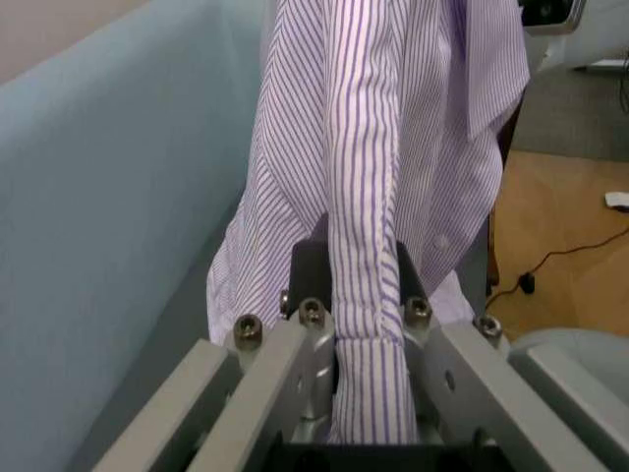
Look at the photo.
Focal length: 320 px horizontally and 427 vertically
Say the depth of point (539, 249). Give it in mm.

roughly 1163 millimeters

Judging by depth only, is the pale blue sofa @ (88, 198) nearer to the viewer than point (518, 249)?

yep

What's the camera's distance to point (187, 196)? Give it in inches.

roughly 27.2 inches

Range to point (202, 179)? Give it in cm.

roughly 73.0 centimeters

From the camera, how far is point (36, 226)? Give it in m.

roughly 0.447 meters

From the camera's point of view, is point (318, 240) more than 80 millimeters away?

yep

